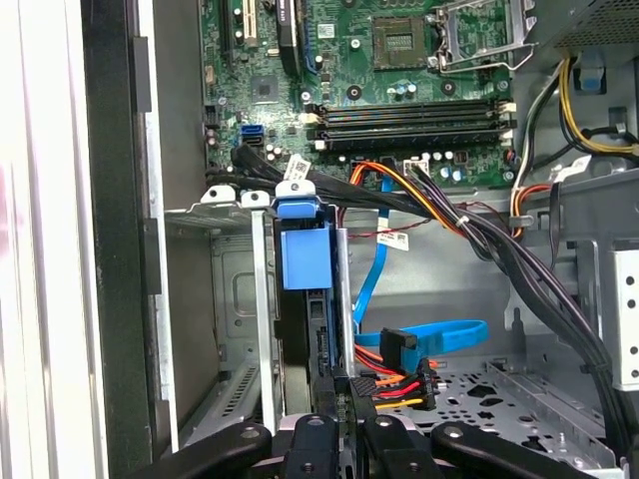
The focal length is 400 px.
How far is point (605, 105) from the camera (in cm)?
32.3
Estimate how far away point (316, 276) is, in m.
0.17
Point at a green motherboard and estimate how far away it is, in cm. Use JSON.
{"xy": [360, 80], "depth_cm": 31.5}
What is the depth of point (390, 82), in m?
0.32
